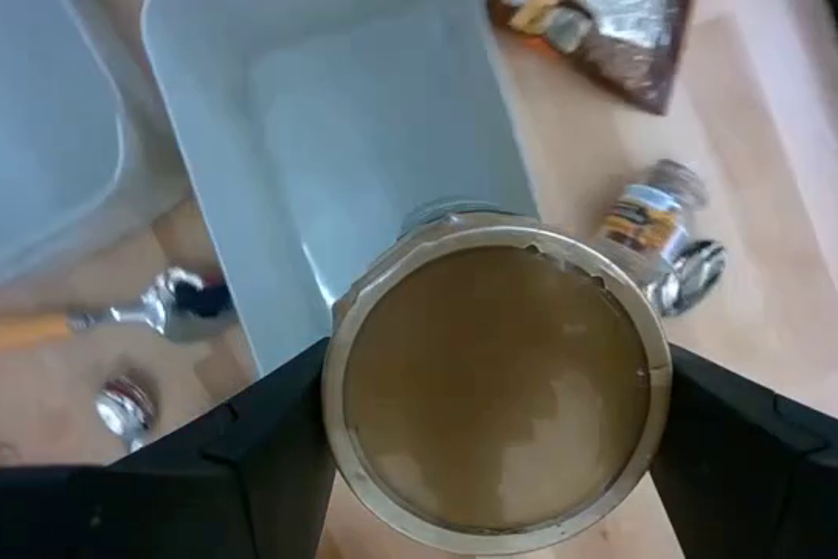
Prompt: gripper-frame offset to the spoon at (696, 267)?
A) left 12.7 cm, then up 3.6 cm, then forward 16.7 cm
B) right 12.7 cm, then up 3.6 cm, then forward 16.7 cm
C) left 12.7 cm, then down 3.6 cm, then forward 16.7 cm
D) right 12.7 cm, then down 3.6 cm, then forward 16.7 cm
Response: D)

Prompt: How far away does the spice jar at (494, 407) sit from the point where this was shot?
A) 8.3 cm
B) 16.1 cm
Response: A)

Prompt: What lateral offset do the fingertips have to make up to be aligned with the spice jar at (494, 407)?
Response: left 0.3 cm

